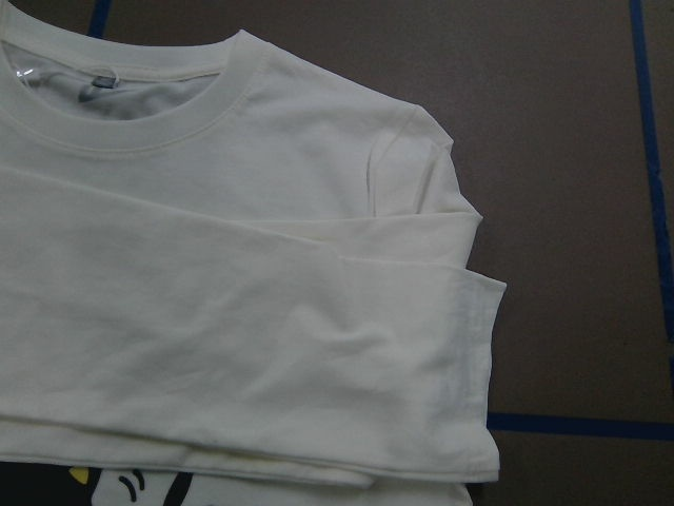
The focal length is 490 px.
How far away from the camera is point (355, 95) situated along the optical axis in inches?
13.44

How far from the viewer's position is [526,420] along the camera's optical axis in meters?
0.29

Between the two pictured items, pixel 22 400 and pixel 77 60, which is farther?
pixel 77 60

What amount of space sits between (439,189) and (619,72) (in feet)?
0.58

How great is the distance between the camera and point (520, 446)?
0.935 ft

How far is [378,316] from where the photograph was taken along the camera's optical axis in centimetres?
29.8

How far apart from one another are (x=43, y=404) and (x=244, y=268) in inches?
5.18

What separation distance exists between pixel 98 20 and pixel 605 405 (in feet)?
1.38

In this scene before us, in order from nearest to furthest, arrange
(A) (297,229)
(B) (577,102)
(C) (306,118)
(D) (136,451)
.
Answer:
(D) (136,451), (A) (297,229), (C) (306,118), (B) (577,102)

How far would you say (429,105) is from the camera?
13.59 inches

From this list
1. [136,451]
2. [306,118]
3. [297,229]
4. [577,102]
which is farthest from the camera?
[577,102]

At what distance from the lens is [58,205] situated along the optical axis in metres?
0.30

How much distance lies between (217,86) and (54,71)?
0.11 metres

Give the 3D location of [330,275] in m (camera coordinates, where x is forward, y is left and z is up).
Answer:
(0.303, 0.005, -0.015)

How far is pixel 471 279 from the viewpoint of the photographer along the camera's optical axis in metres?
0.31

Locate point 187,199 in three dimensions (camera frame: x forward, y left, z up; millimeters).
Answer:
(309, 95, 33)

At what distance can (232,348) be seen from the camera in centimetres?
28.3

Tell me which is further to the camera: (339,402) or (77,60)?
(77,60)

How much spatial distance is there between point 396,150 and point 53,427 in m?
0.26

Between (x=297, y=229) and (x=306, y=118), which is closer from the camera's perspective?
(x=297, y=229)

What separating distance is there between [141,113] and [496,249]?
25.1 cm

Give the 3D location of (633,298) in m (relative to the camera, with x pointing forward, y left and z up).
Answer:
(0.317, -0.192, -0.031)

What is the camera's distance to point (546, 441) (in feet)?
0.94
